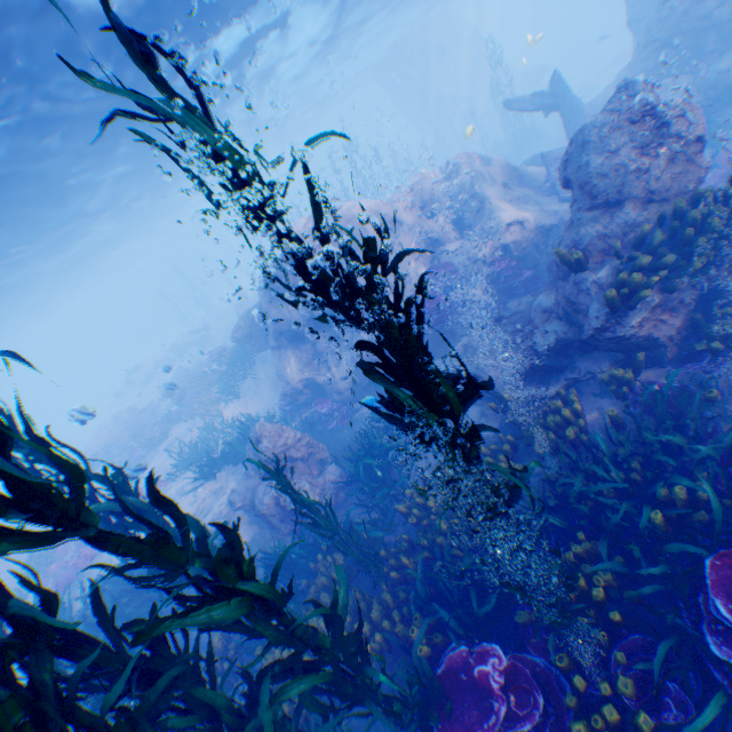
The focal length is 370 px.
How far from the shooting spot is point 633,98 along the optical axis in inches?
262

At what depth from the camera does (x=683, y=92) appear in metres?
12.4

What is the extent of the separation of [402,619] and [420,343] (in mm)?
5815

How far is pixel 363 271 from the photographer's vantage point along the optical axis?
2.36 m

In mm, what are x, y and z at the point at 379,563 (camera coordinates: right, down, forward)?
(251, 3759, 6973)

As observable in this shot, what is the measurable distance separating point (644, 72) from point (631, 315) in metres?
16.5

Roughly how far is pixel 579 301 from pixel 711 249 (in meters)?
1.94

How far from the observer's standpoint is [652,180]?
6539 mm

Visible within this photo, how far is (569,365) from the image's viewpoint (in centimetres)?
731

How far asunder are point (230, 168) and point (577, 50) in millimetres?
77490

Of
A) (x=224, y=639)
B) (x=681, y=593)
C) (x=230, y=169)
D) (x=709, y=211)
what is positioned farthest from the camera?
(x=224, y=639)

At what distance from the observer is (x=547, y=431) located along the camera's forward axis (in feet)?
22.4

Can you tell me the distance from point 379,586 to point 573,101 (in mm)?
20069

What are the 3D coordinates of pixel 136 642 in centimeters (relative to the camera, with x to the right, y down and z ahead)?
(-144, 173, 229)

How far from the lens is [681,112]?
6387 millimetres

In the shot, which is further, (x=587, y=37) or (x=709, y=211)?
(x=587, y=37)

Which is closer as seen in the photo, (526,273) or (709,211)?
(709,211)

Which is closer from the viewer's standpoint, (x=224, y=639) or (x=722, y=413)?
(x=722, y=413)

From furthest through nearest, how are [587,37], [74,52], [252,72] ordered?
[587,37] → [252,72] → [74,52]

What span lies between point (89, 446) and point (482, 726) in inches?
1326

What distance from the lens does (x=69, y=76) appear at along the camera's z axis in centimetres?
1114

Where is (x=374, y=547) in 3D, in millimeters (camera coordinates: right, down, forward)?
(182, 3841, 7754)

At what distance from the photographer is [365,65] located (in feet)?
131
